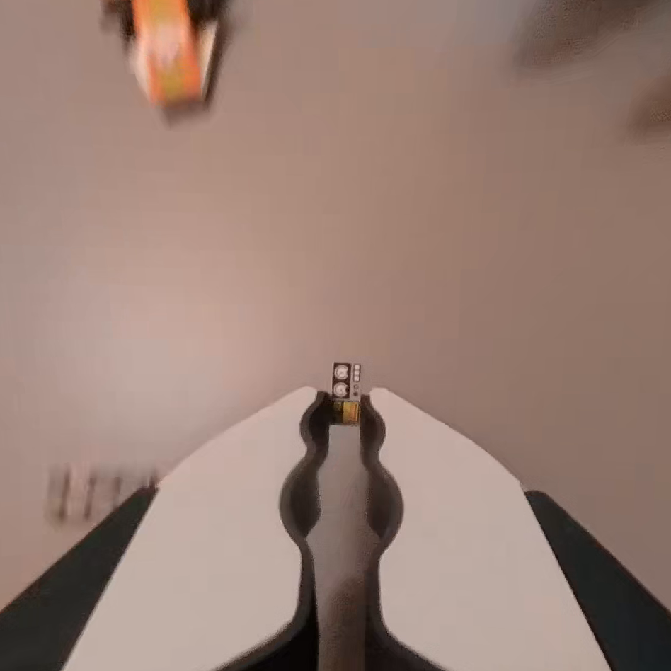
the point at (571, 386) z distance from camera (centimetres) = 16.7
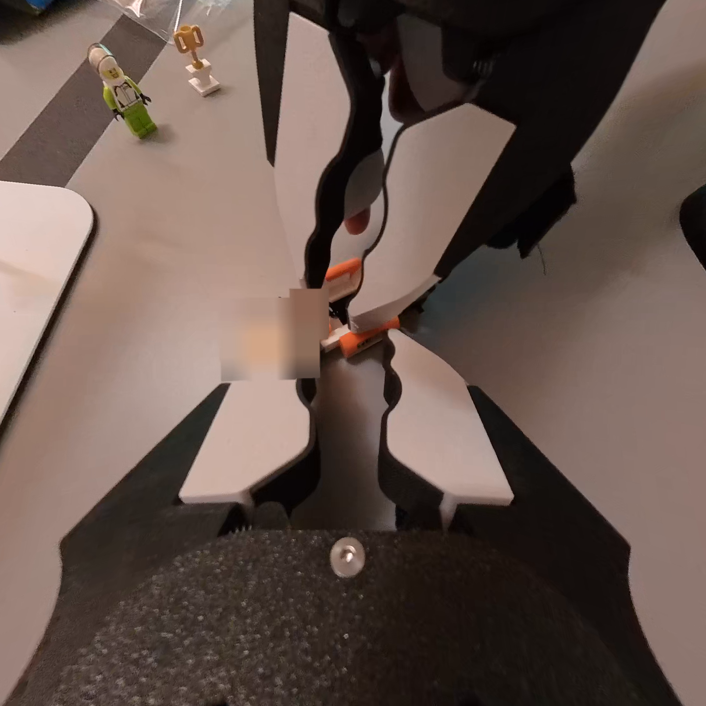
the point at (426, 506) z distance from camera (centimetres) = 6.6
